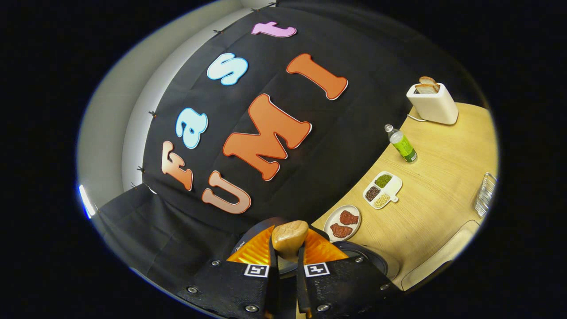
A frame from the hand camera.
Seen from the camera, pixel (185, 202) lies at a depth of 83.9 centimetres.
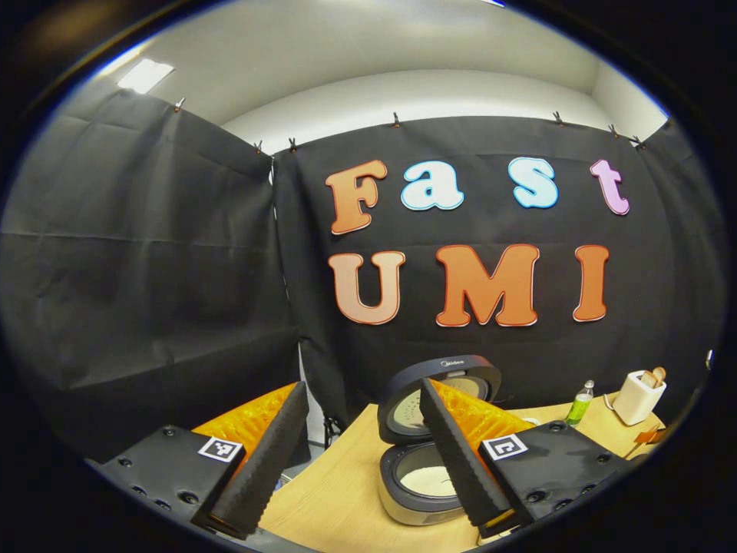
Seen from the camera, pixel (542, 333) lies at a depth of 71.5 centimetres.
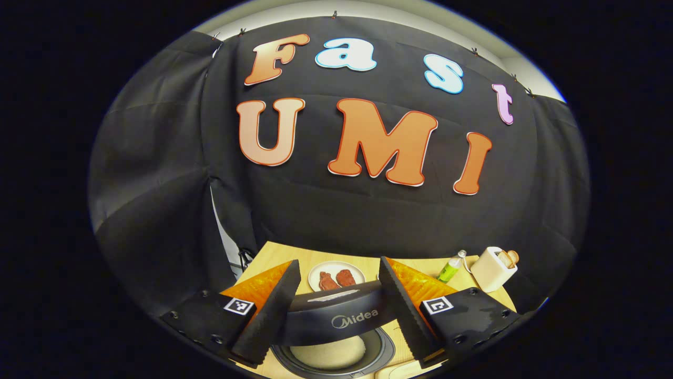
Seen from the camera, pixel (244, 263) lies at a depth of 99.8 centimetres.
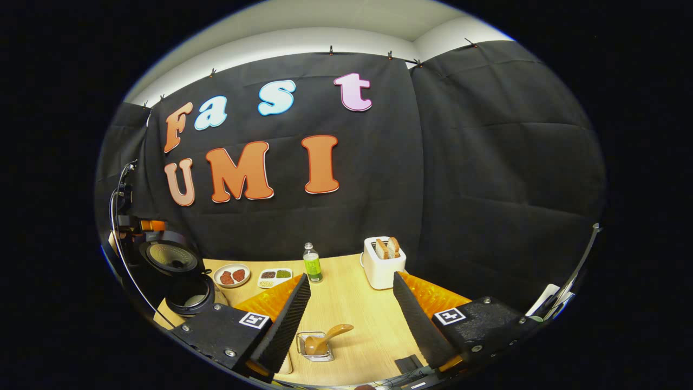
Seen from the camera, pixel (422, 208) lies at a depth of 95.2 centimetres.
